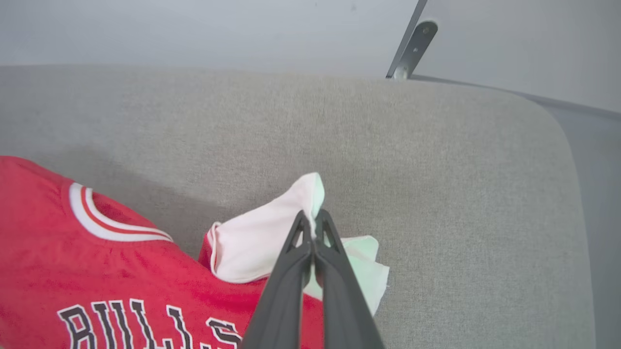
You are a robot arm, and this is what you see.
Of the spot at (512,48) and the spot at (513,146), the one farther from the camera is the spot at (512,48).
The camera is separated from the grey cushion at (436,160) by 0.289 m.
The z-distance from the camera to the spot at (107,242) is 0.204 m.
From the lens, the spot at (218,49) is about 0.531 m away.
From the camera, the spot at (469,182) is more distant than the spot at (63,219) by 0.080 m.
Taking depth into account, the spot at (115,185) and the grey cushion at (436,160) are 0.382 m apart.
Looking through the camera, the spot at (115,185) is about 0.274 m away.
